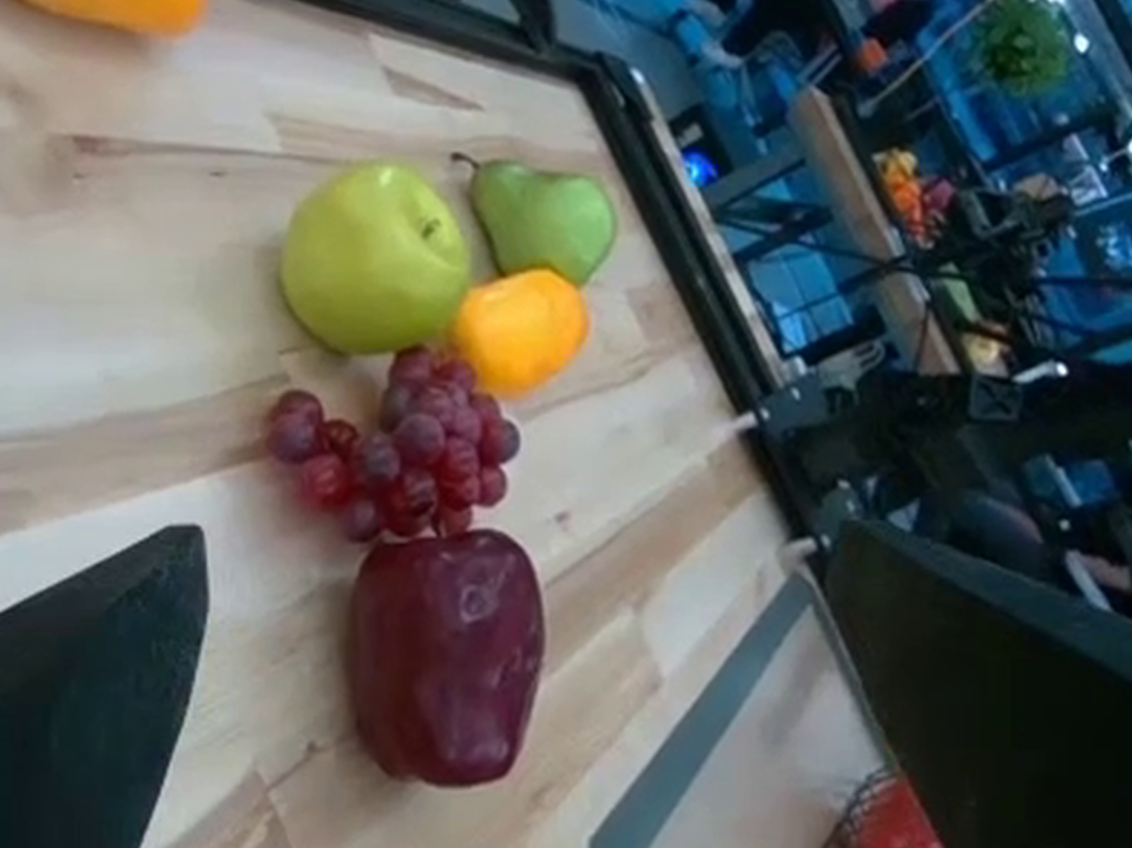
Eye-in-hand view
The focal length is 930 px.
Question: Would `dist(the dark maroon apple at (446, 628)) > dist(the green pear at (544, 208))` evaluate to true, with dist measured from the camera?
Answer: no

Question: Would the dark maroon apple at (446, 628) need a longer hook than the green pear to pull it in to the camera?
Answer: no

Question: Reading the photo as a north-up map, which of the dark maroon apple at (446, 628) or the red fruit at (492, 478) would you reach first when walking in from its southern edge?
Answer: the dark maroon apple

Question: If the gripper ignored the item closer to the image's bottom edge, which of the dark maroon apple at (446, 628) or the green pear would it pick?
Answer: the green pear

